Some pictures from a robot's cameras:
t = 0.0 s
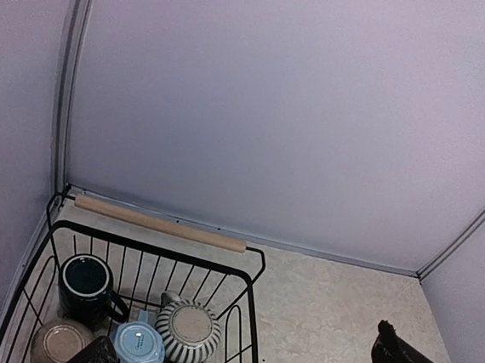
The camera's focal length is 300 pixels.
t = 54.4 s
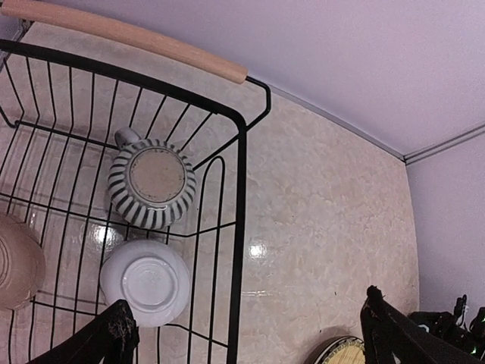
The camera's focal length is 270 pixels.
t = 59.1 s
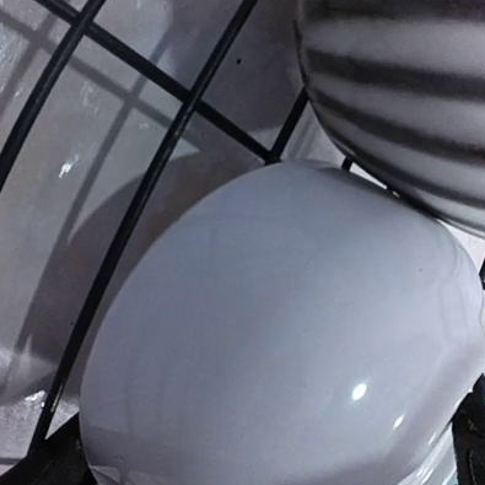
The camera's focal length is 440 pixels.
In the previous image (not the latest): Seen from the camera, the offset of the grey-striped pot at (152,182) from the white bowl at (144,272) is 1.0 cm right, 9.2 cm up and 0.7 cm forward.
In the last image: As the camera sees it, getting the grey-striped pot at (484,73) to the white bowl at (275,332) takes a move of 2.9 cm left, 3.7 cm down and 1.1 cm forward.
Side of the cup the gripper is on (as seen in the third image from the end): right
